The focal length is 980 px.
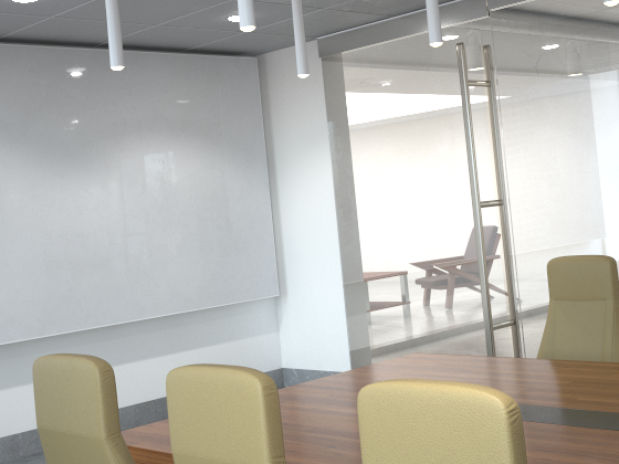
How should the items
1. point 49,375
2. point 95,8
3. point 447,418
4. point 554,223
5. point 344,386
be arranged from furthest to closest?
1. point 554,223
2. point 95,8
3. point 344,386
4. point 49,375
5. point 447,418

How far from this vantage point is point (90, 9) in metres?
7.35

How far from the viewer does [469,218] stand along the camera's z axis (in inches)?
335

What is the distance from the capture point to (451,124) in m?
8.55

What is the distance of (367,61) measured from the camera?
30.0ft

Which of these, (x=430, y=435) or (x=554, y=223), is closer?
(x=430, y=435)

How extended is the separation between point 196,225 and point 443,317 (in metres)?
2.49

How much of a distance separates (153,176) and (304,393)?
176 inches

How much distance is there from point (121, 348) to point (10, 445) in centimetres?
131

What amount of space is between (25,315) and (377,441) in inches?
246

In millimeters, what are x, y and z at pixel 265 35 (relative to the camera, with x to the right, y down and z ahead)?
(-413, -1855, 9180)

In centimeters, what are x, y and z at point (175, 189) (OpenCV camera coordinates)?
(-127, -40, 923)

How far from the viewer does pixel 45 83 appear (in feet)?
27.3

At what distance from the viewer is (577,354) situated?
5.78 metres

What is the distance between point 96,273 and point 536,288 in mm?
3757

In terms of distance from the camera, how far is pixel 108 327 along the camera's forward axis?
29.2ft

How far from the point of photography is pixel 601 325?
571 cm

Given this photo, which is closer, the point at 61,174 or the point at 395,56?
the point at 61,174

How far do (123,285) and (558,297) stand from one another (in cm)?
425

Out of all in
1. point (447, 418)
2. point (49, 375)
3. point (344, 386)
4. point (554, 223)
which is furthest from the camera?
point (554, 223)

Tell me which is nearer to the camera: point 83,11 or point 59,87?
point 83,11

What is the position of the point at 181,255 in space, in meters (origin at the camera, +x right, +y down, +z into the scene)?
(-1.21, 0.22, 9.26)

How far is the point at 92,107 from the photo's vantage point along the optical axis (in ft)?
28.3
